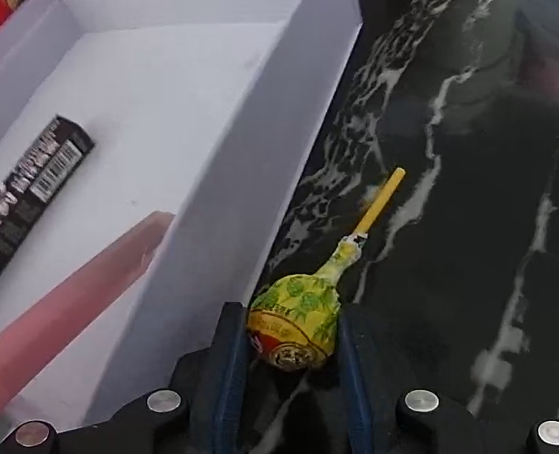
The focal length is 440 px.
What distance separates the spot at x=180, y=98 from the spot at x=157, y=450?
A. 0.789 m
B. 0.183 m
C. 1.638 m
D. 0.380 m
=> B
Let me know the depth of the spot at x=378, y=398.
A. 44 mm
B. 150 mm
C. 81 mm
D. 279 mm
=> C
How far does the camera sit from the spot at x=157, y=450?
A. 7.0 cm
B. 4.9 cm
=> A
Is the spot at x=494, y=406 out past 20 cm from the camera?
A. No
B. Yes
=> A
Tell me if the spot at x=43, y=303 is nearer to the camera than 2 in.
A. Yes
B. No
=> B
